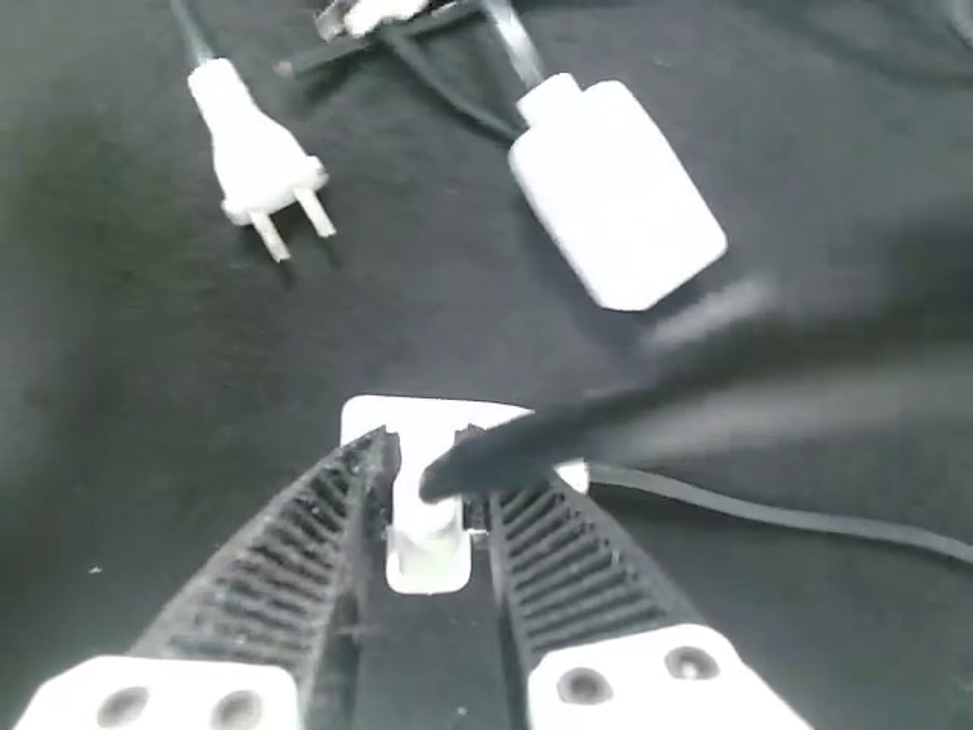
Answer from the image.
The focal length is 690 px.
How far should the jaws open to grab the white outlet socket seen at (618, 196)? Roughly 3.5 cm
Figure out the length of the white outlet socket seen at (618, 196). Roughly 5.9 cm
How far does the camera sit from the loose two-prong plug seen at (257, 160)? Roughly 16.8 cm
